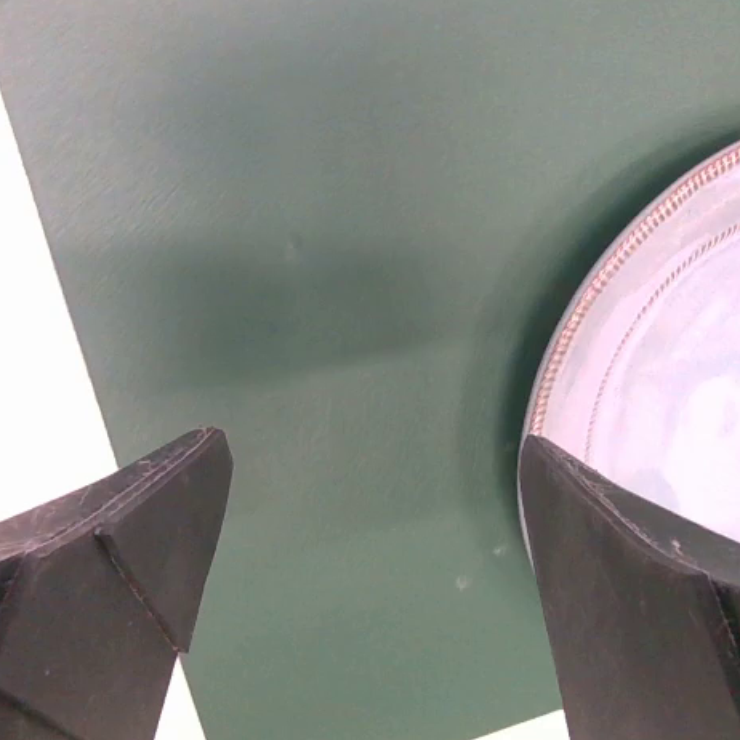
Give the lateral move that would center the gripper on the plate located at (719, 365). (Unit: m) right by 0.12 metres
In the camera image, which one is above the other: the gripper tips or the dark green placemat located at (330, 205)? the dark green placemat located at (330, 205)
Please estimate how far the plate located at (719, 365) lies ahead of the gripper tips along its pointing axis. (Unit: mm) 67 millimetres
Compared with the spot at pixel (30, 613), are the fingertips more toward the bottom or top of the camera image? top
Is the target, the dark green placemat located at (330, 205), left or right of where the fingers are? left
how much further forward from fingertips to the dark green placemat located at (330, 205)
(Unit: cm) 7 centimetres
